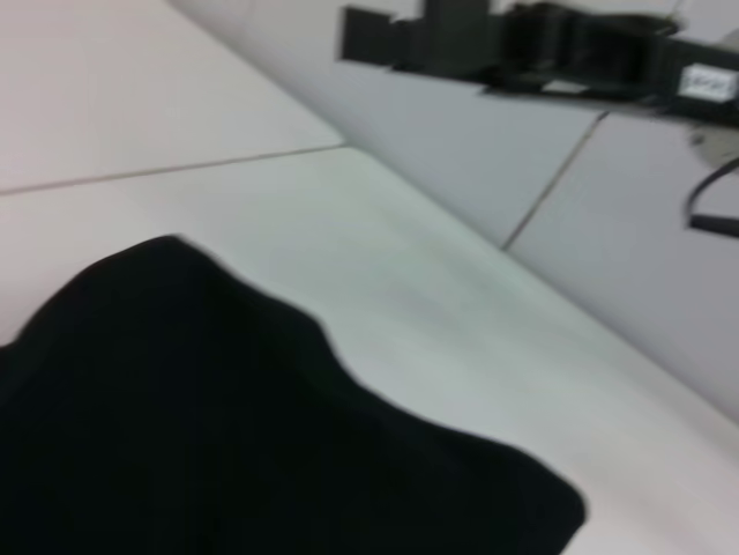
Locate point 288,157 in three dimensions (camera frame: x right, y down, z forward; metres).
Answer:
(-0.067, -0.113, 0.640)

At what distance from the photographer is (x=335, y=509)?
0.307 metres

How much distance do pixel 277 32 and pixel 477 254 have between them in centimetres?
34.0

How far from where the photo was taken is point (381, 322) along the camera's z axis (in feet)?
1.589

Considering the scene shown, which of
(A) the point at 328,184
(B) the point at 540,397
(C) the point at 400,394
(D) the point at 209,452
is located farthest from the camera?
(A) the point at 328,184

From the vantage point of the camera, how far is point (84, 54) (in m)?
0.585

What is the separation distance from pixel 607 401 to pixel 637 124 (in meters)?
0.267

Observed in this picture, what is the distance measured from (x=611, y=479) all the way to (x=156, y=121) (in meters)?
0.423

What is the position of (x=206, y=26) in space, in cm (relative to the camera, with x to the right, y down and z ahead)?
(-18.1, -29.8, 82.5)

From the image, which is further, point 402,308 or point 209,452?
point 402,308

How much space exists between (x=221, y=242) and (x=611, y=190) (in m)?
0.410

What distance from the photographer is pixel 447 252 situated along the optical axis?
2.153ft

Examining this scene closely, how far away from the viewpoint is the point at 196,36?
77.6 centimetres

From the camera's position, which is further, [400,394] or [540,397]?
[540,397]

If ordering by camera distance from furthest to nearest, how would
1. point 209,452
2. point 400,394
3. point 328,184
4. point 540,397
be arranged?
point 328,184
point 540,397
point 400,394
point 209,452

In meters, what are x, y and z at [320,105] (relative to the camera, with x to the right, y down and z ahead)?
(-0.046, -0.198, 0.793)

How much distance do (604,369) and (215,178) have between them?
0.370 m

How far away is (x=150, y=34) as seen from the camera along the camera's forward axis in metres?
0.706

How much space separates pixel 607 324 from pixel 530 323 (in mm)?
143

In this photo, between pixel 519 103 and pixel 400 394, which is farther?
pixel 519 103

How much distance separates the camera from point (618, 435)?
20.92 inches

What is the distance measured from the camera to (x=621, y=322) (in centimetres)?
71.6

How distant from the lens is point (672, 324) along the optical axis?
0.697 meters
